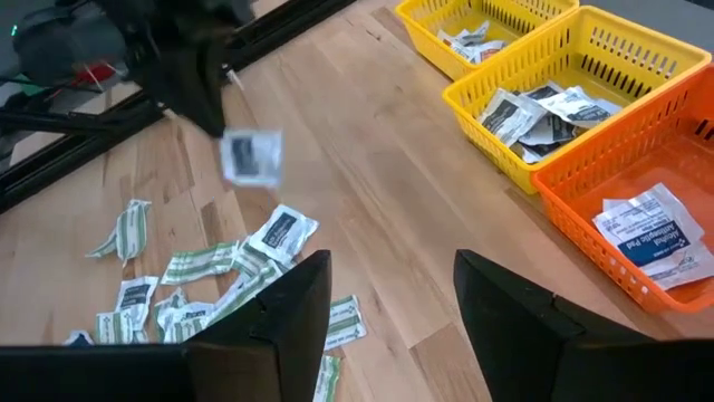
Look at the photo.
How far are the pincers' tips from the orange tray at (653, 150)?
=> roughly 281 millimetres
